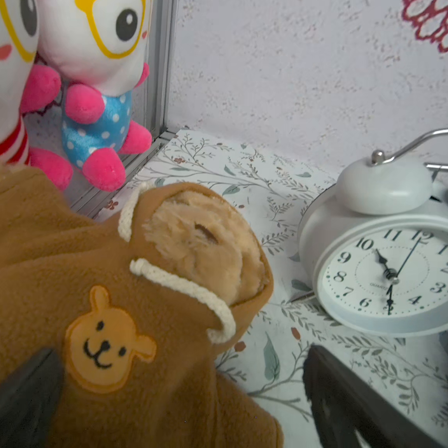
What is the Euclidean distance from the gripper fingertips to the brown bear plush @ column 84, row 288 (metres)? Return JSON. Answer: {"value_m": 0.052}
How far forward, along the gripper's axis, is the white alarm clock @ column 398, row 272 from the tips of the jaws (metres)? Return JSON. Answer: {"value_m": 0.075}
How far apart sideways are the gripper tips and the white alarm clock @ column 398, row 272, and in what direction (metres)? Return JSON. Count right as positive. Answer: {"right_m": 0.139}
